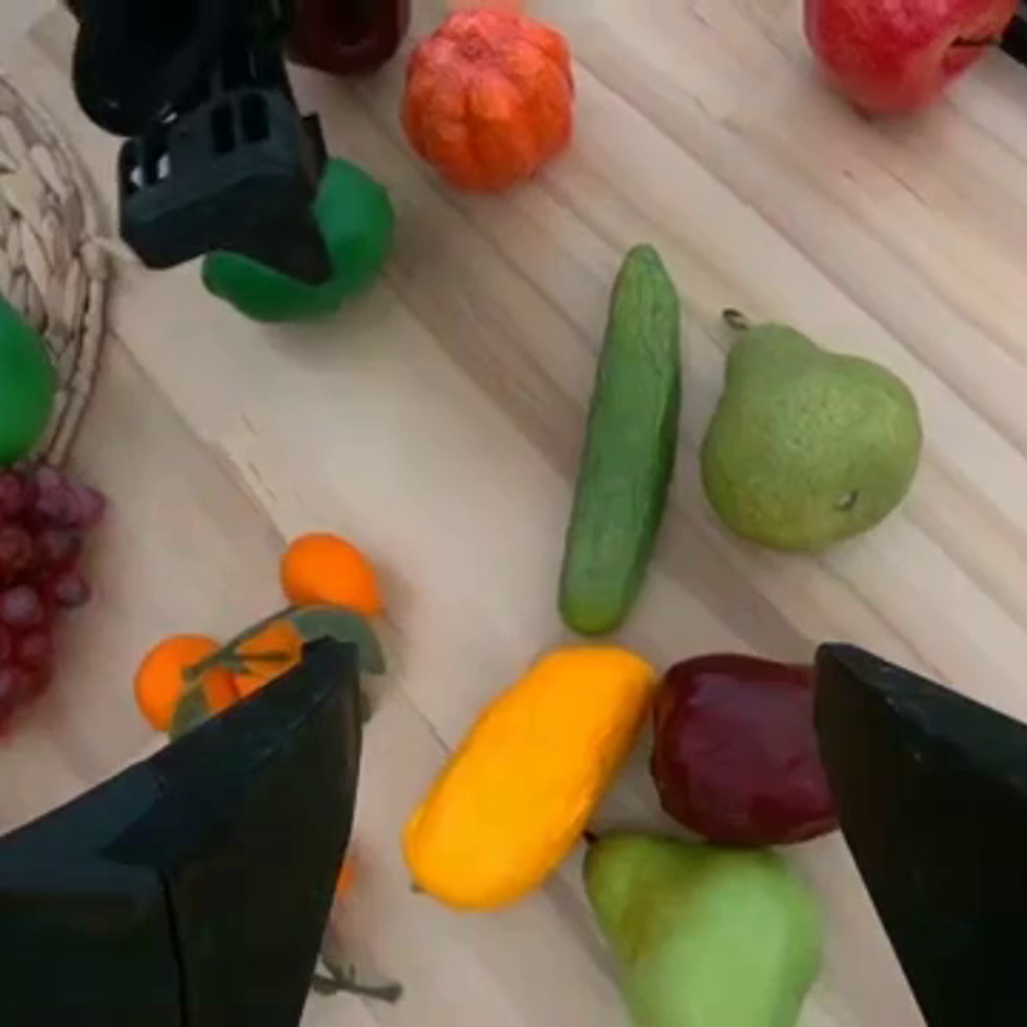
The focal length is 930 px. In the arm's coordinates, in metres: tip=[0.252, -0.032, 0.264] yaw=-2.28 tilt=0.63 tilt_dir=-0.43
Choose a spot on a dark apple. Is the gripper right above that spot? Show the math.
Dark apple: at (743, 748)
Spot straight below the gripper: (668, 726)
Offset right in the picture ≈ 0.025 m
Offset up in the picture ≈ -0.008 m
Picture right, in the arm's axes = (cos(yaw), sin(yaw)) = (cos(-2.28), sin(-2.28)) = (-0.651, -0.759)
Picture up, in the arm's axes = (-sin(yaw), cos(yaw)) = (0.759, -0.651)
Move = offset right * picture right + offset up * picture up = 0.025 * (-0.651, -0.759) + (-0.008) * (0.759, -0.651) = (-0.022, -0.014) m
New position = tip + move = (0.252, -0.032) + (-0.022, -0.014) = (0.230, -0.046) m
Length of the move = sqrt((-0.022)^2 + (-0.014)^2) = 0.026 m
Lined up (within 0.02 m)? 0.026 >= 0.02, so no
